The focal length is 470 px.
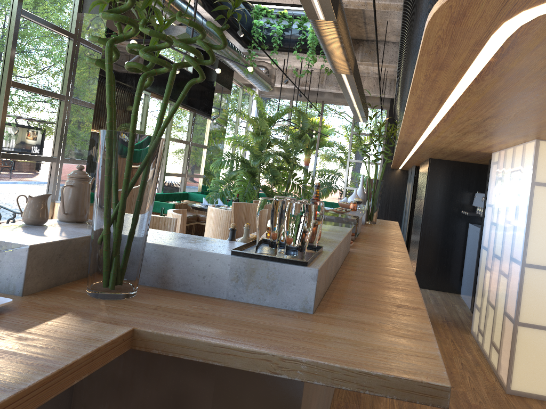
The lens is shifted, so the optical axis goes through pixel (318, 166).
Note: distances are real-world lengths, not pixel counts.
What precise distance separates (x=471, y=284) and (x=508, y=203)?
8.00ft

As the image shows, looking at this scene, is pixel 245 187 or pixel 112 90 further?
pixel 245 187

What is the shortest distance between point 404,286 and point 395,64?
26.1 ft

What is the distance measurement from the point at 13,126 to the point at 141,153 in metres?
5.00

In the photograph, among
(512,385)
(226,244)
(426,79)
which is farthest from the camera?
(512,385)

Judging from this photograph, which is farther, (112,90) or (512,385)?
(512,385)

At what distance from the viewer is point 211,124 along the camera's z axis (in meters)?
10.2

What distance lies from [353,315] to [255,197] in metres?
8.40

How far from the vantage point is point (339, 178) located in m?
14.0

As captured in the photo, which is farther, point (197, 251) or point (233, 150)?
point (233, 150)

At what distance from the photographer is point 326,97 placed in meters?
14.0

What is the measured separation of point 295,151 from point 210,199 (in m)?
2.79

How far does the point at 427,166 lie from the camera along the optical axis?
748cm

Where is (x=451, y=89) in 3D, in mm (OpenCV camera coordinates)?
(670, -386, 2373)

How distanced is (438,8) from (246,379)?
134cm

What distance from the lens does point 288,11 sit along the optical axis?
10.2 metres

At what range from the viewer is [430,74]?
2.12 m

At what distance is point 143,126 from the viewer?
8205mm

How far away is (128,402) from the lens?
166 centimetres

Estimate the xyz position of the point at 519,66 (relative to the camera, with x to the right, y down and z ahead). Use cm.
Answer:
(77, -39, 183)

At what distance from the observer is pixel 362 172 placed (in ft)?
45.5

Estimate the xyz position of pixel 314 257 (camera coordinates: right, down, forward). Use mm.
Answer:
(-12, 341, 1777)

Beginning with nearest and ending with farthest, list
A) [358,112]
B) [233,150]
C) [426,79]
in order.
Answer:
1. [426,79]
2. [358,112]
3. [233,150]
